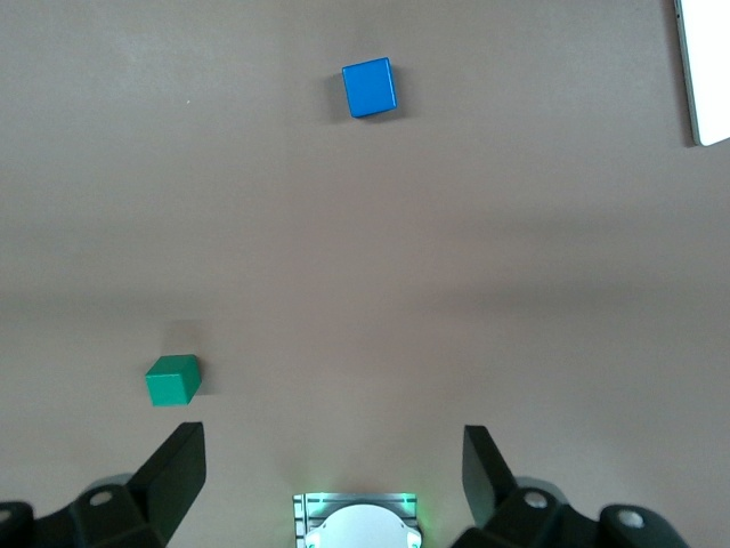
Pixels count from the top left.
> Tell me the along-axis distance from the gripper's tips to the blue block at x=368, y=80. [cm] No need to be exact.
32cm
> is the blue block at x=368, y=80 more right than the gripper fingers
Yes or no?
yes
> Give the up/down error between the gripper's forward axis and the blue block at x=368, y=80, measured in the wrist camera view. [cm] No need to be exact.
up by 23cm
